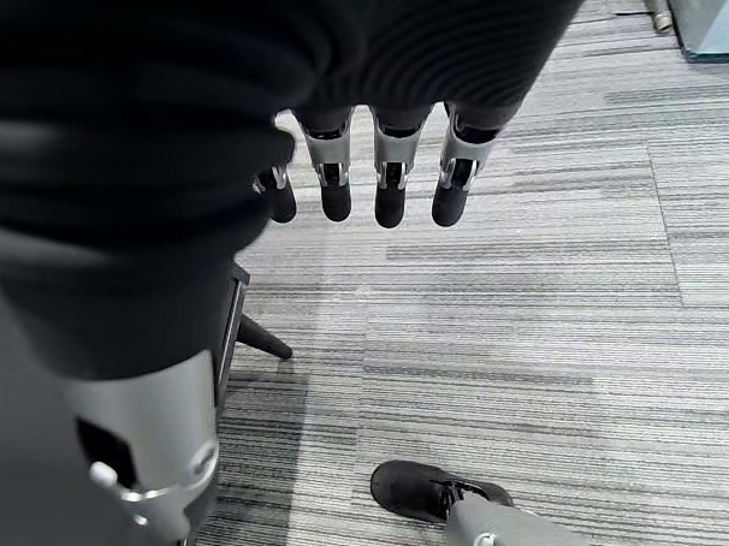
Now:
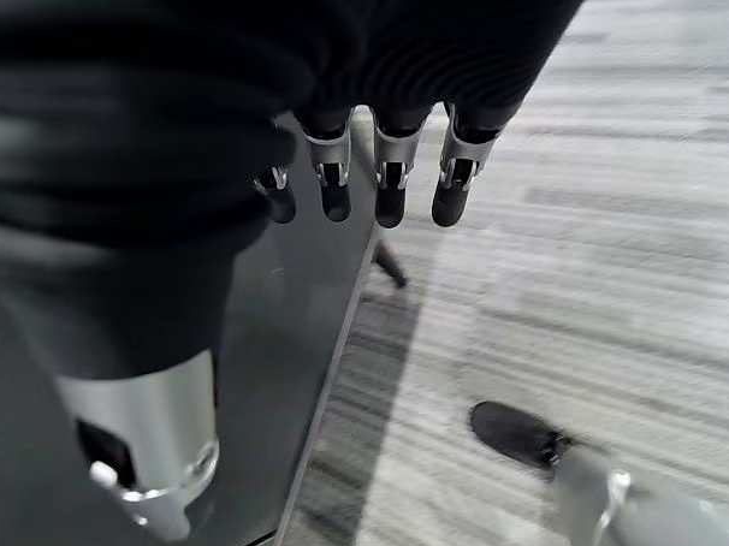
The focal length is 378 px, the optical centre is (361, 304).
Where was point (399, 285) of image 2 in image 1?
[284, 358]
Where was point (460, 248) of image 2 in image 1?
[337, 311]
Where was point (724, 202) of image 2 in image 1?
[538, 241]
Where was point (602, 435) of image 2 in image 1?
[490, 469]
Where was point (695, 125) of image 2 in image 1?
[504, 181]
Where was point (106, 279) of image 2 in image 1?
on the gripper
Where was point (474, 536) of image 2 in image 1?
out of view
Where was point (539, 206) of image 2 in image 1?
[396, 263]
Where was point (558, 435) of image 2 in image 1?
[452, 483]
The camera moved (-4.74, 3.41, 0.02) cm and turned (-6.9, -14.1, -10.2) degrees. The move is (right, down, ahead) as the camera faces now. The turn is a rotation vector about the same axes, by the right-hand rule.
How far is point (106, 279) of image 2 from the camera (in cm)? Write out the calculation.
In image 1: it moves with the camera, so can't triangulate
Estimated depth ≈ 5.5 cm
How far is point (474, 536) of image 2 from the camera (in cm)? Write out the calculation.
In image 1: out of view, so can't triangulate
Estimated depth ≈ 51.1 cm
